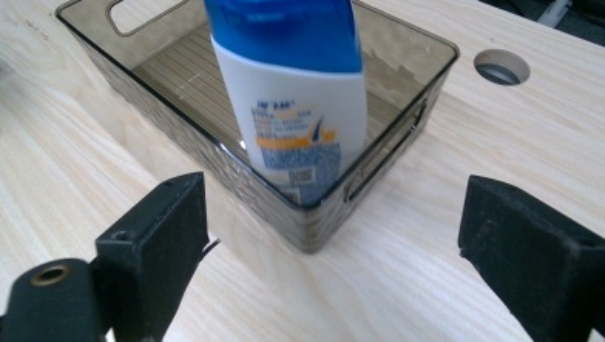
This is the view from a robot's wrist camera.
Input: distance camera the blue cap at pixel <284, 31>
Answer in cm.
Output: 12.0 cm.
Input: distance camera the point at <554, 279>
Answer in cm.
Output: 6.7 cm.
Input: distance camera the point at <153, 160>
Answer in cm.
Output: 26.9 cm.
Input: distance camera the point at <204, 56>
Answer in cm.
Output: 32.4 cm.
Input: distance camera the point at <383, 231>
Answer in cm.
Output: 23.3 cm.
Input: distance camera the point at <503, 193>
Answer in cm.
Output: 8.3 cm.
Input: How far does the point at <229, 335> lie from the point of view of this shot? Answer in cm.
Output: 20.5 cm.
